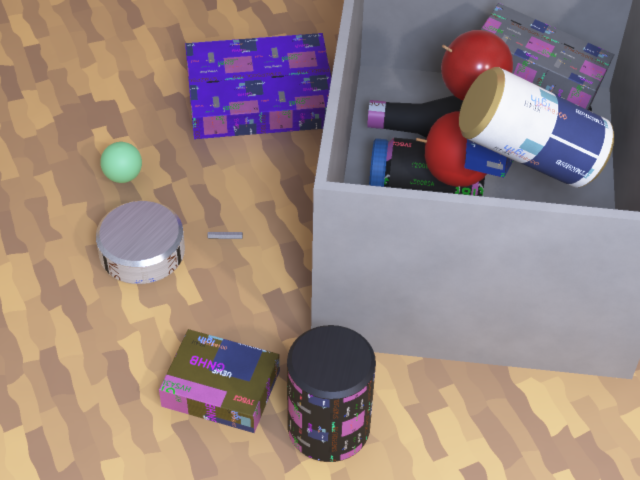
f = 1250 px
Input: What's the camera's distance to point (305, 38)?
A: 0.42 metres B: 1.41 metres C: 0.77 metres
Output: B
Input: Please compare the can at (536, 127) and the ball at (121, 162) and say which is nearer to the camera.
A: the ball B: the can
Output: B
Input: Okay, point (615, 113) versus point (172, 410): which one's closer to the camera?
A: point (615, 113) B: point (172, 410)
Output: B
